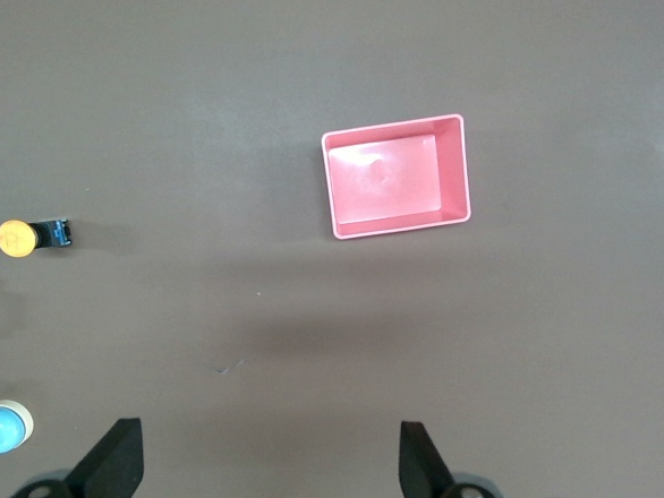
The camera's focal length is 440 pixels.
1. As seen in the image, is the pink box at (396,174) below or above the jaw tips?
above
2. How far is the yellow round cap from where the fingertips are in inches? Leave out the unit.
16.4
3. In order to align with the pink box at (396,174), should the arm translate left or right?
right
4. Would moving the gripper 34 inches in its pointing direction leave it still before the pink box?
no
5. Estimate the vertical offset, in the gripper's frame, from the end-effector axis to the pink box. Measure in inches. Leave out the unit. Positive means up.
5.3
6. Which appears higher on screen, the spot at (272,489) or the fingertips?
the fingertips
